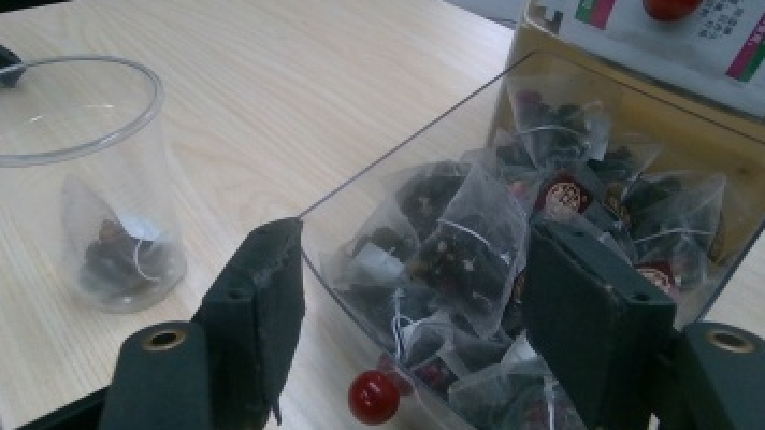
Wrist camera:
**how far away is the small red knob located at (372,398) from the camera in this shot
Report lengths in cm. Leave out the unit.**
15.4

**Give your best guess for how wide the small red knob located at (372,398) is. Report lengths in cm. Leave out the unit.**
1.7

**what's the real distance the cup located at (50,164) to the printed label located at (701,16)
Report lengths in cm. Leave out the unit.**
21.0

**In this picture, how far from the camera is the printed label located at (701,16)? Report lengths in cm. Leave out the unit.**
14.9

